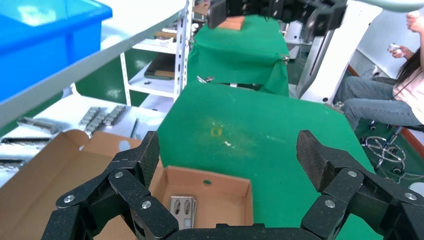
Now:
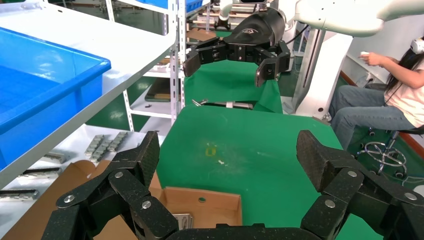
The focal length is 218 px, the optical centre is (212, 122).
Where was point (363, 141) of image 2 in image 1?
[364, 135]
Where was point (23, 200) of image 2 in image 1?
[8, 171]
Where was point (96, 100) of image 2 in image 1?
[93, 56]
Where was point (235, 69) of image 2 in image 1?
[243, 48]
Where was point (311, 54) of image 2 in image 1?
[321, 42]
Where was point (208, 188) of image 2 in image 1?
[213, 170]
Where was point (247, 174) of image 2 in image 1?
[256, 158]
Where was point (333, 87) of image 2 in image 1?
[341, 77]
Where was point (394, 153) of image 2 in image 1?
[394, 149]
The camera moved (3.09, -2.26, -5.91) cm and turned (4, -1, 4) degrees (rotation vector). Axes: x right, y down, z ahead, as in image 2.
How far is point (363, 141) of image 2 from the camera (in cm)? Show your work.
Same point in image 1: (364, 135)
Lens distortion: small
Corrected for the turn = (364, 135) rotated by (-4, 1, -4) degrees = (372, 140)
Parallax in x = 372 - 363 = 9 px, too small to triangulate
Depth by eye ≈ 208.1 cm
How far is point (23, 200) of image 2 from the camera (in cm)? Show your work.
Same point in image 1: (8, 171)
Lens distortion: small
Corrected for the turn = (8, 171) rotated by (-4, 1, -4) degrees = (15, 201)
Parallax in x = 15 - 23 = -8 px, too small to triangulate
Depth by eye ≈ 59.6 cm
